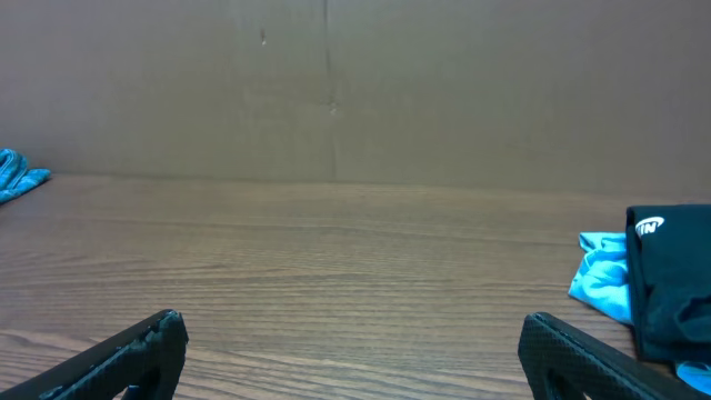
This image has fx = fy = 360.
* **the spot at pixel (38, 19) observed depth (centimeters):** 58.9
* **nearer to lens (the spot at pixel (264, 83) / the spot at pixel (512, 290)):** spot at pixel (512, 290)
* **lens-to-spot at pixel (341, 277) distance (centimeters):** 40.6
* **distance between the spot at pixel (128, 107) and the spot at pixel (341, 277) (centimeters):** 51.2
* **the spot at pixel (557, 341) depth (centimeters):** 7.9
* **depth of the spot at pixel (277, 137) (centimeters):** 62.1
